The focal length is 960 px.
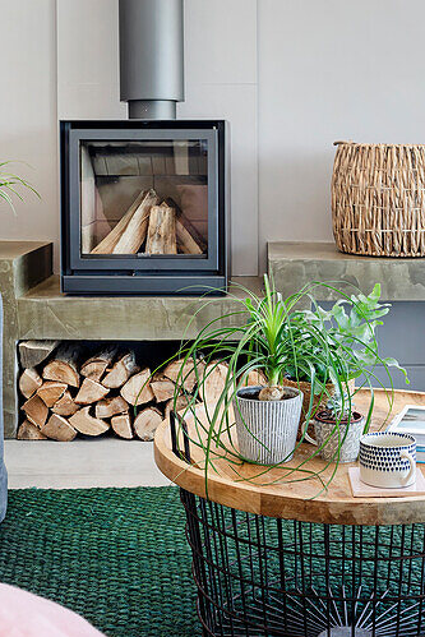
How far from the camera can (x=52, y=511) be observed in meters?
2.79

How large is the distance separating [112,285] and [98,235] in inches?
8.9

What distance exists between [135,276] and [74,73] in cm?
98

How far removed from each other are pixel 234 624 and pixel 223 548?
0.23 m

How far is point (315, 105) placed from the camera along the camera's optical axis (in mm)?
3923

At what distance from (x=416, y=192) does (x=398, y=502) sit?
2.00 meters

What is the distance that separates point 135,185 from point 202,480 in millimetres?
2070

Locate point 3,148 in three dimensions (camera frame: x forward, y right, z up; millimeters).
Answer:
(4020, -879, 715)

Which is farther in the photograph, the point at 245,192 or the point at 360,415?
the point at 245,192

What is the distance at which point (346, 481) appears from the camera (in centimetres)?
172

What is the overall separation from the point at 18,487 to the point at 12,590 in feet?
7.89

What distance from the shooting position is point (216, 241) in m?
3.49

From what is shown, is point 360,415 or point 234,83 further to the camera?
point 234,83

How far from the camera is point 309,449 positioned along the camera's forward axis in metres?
1.89

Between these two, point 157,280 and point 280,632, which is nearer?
point 280,632

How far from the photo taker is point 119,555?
2.47m

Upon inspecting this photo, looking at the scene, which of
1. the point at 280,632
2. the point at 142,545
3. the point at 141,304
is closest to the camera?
the point at 280,632

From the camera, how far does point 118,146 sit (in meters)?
3.55

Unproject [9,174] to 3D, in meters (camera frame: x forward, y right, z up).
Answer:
(4.02, -0.85, 0.61)

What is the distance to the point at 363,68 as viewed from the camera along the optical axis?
3.89 meters

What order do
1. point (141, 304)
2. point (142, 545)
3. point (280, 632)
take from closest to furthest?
point (280, 632) < point (142, 545) < point (141, 304)

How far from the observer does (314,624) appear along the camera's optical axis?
1967 millimetres

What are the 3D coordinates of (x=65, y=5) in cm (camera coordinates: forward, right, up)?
(385, -61, 128)
